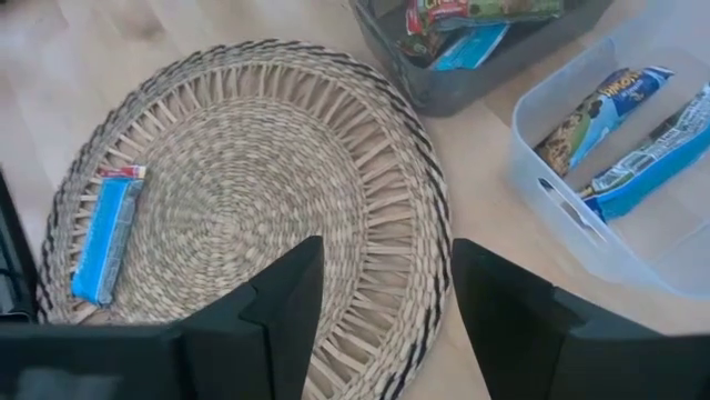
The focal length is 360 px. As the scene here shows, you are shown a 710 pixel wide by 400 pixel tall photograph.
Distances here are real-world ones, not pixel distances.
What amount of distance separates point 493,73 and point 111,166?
14.43 inches

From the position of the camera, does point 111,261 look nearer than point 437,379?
No

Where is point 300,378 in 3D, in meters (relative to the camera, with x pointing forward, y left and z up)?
(0.085, 0.013, -0.041)

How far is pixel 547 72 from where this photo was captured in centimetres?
29.8

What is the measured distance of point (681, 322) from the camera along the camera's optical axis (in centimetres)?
23.3

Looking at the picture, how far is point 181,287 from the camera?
11.99 inches

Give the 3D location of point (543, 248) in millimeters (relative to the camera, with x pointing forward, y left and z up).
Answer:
(263, -139, -34)

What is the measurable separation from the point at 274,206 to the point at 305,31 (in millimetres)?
181

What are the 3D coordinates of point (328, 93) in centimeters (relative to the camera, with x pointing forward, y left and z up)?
(33.1, 2.3, 9.9)

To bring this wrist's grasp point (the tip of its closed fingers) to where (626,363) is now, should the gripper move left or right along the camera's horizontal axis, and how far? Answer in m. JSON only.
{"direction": "right", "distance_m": 0.024}

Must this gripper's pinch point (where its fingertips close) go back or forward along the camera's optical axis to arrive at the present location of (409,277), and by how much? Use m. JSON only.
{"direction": "forward", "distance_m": 0.162}

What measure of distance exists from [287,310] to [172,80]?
37.5 centimetres

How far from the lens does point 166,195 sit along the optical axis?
1.097ft

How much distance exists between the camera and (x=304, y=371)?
0.284 ft

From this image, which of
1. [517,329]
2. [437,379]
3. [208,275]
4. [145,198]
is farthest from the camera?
[145,198]

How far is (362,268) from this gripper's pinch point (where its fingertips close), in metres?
0.17

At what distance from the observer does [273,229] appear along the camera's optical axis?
30.3 centimetres

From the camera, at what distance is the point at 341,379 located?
0.847 ft

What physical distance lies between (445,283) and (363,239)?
2.77 inches

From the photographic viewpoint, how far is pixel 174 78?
0.37 meters

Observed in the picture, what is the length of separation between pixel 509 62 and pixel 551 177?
12.9cm

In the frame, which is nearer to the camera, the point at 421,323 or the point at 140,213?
the point at 421,323

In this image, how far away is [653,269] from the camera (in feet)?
0.80

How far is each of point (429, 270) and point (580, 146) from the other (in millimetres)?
139

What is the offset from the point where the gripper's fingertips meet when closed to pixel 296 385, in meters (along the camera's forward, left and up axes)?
(-0.027, 0.024, -0.023)

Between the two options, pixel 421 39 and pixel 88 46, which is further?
pixel 88 46

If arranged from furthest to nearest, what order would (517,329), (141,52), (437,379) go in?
(141,52)
(437,379)
(517,329)
